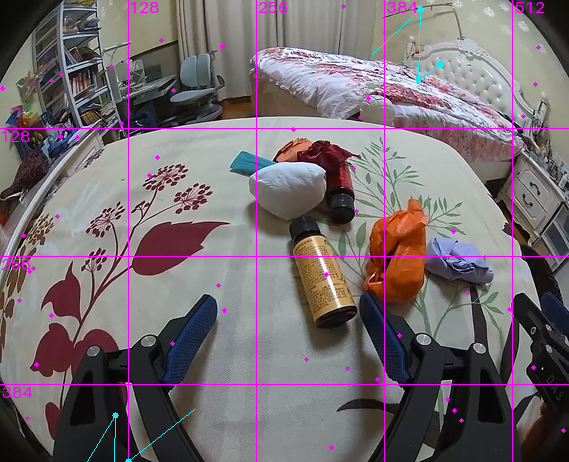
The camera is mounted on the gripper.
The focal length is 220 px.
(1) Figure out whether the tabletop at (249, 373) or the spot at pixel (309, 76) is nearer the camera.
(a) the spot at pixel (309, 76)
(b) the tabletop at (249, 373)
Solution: b
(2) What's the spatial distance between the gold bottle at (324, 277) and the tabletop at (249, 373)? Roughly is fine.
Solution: 3 in
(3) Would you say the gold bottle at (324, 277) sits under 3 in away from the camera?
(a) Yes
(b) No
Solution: b
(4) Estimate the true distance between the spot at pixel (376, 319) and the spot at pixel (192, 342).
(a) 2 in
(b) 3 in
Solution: b
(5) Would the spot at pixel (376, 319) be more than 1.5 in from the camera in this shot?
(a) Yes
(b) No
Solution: a
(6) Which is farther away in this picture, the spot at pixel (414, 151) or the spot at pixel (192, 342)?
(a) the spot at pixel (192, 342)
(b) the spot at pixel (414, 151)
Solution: b
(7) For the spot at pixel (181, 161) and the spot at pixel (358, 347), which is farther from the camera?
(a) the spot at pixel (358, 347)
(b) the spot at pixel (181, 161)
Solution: b
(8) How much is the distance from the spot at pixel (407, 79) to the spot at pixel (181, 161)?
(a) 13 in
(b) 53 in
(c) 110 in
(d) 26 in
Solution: b
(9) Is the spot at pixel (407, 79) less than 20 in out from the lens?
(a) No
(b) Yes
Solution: a
